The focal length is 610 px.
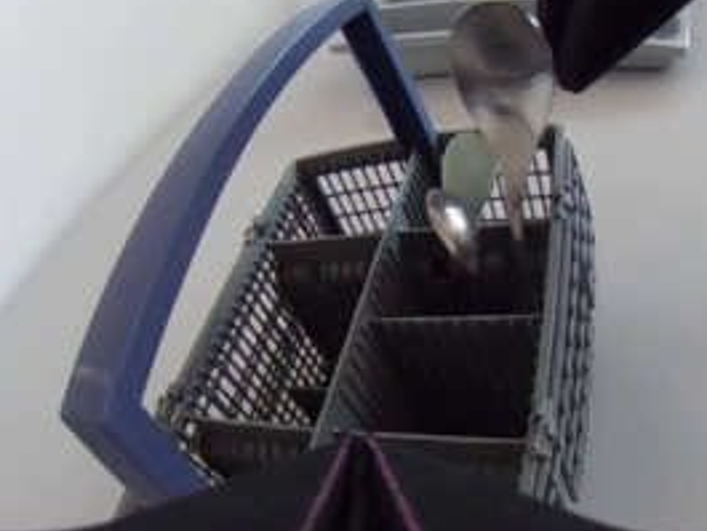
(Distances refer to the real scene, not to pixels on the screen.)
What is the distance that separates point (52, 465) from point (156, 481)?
1.192ft

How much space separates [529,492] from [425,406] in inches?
4.67

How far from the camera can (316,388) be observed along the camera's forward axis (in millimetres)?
312

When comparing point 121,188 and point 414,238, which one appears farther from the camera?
point 121,188

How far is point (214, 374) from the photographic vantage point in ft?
0.86

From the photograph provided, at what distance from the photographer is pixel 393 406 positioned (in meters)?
0.25

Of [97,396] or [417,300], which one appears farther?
[417,300]

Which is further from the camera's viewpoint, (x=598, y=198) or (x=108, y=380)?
(x=598, y=198)

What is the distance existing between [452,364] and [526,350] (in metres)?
0.03

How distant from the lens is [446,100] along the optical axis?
0.56 meters

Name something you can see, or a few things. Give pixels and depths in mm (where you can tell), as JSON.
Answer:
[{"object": "single blue handle", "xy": [196, 174], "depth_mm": 148}, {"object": "cutlery", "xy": [502, 52]}]

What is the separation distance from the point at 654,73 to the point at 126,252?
0.49 m

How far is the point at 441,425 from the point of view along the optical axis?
28.7 centimetres

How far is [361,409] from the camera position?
0.749ft

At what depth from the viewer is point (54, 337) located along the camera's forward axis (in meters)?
0.54

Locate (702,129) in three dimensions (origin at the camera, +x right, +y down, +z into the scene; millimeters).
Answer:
(268, -107, 402)

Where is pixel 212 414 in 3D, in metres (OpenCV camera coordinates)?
(-0.063, 0.066, 0.258)

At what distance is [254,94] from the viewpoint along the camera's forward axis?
16.9cm
